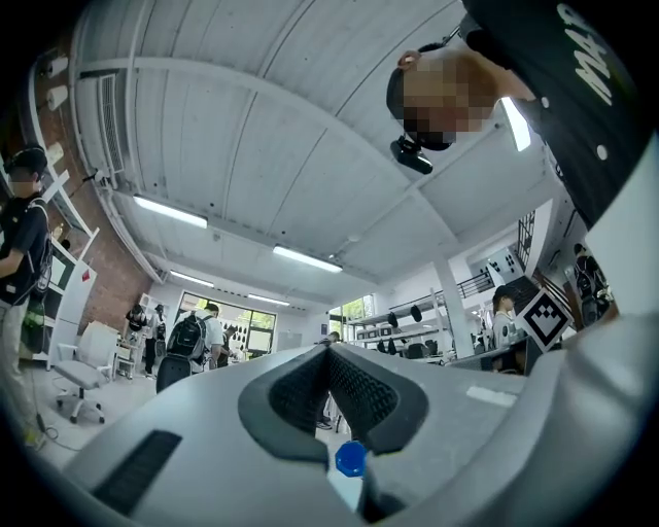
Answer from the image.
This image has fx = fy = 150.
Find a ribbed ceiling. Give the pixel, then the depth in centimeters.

[257, 154], 145 centimetres

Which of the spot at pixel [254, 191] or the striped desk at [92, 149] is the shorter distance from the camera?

I can't find the striped desk in this picture.

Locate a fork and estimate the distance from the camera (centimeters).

I can't spot any fork.

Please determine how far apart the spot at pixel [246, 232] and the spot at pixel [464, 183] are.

339 centimetres

